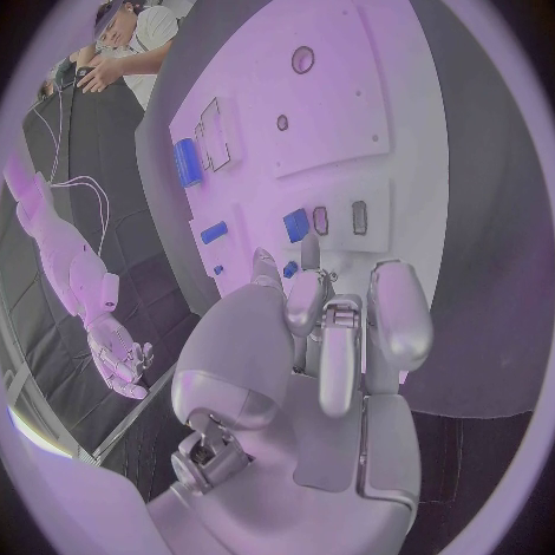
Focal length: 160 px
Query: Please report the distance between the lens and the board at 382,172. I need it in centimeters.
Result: 10.5
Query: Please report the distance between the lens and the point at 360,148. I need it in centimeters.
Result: 10.2
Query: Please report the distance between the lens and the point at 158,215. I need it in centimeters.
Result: 45.8
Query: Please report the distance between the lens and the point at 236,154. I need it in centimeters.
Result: 16.9
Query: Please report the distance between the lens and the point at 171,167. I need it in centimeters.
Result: 30.0
